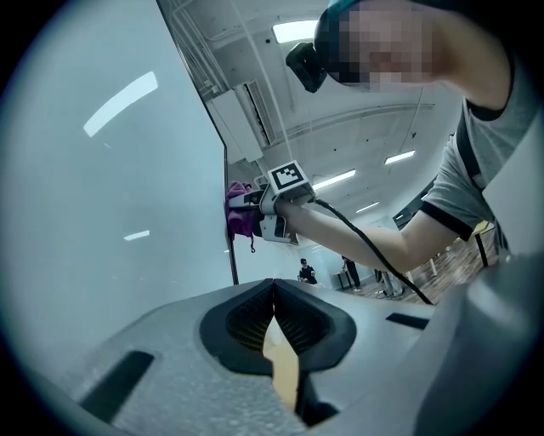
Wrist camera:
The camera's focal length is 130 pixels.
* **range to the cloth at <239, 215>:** 0.28 meters
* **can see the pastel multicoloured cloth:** no
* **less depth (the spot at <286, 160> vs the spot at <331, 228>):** the spot at <331, 228>
